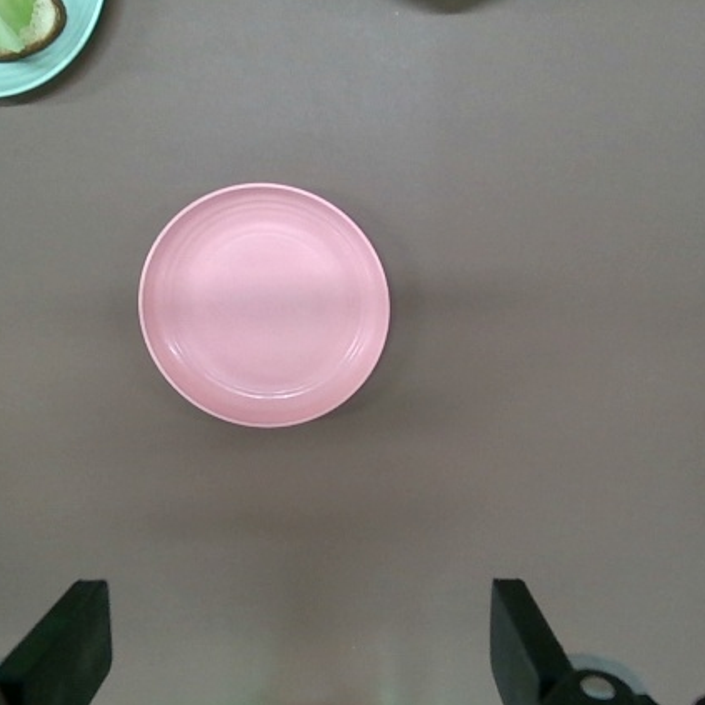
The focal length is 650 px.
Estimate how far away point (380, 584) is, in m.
0.616
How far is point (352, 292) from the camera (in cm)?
53.1
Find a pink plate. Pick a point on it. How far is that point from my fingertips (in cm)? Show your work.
Where the fingertips would meet: at (303, 593), depth: about 16.4 cm
Pink plate: at (262, 290), depth: about 53.4 cm
Ahead = object depth - fingertip depth = 53.4 - 16.4 = 37.0 cm
Right of the fingertips: about -5.6 cm
Down from the fingertips: about -11.0 cm
Distance = sqrt(ahead^2 + right^2 + down^2) = sqrt(37.0^2 + (-5.6)^2 + (-11.0)^2) = 39.0 cm
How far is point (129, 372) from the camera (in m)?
0.552
